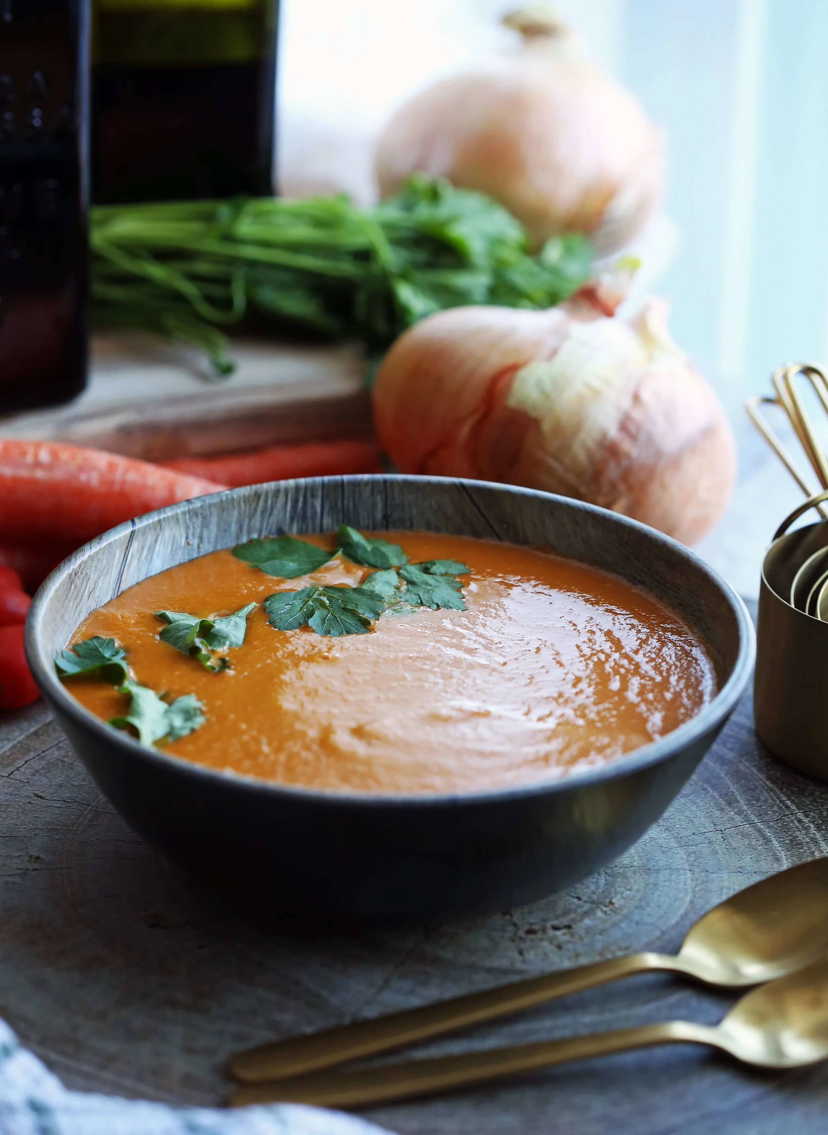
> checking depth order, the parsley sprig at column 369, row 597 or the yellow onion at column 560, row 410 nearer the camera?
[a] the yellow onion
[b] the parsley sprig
[b] the parsley sprig
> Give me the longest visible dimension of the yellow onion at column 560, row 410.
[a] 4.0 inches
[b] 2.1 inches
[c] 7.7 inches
[a] 4.0 inches
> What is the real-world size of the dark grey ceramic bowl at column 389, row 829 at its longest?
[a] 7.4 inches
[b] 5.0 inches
[b] 5.0 inches
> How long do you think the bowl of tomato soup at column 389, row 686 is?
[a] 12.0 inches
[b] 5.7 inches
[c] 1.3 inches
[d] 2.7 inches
[b] 5.7 inches
